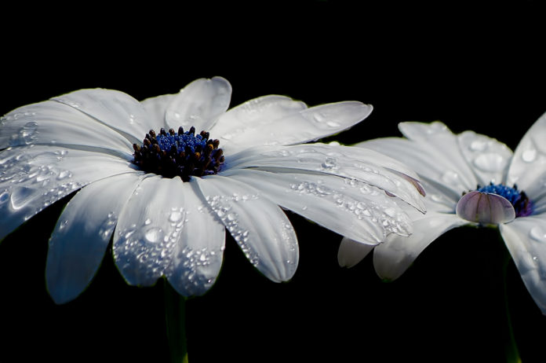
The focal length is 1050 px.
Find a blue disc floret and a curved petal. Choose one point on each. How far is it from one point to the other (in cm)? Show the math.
Blue disc floret: pixel (179, 154), depth ≈ 16.4 cm
Curved petal: pixel (336, 166), depth ≈ 15.1 cm
Difference across the image ≈ 2.4 cm
Depth difference = 16.4 − 15.1 = 1.3 cm
Total distance = √(difference across the image² + depth difference²) = √(2.4² + 1.3²) = 2.7 cm
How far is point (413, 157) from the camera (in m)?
0.182
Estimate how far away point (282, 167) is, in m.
0.156
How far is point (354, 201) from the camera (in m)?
0.144
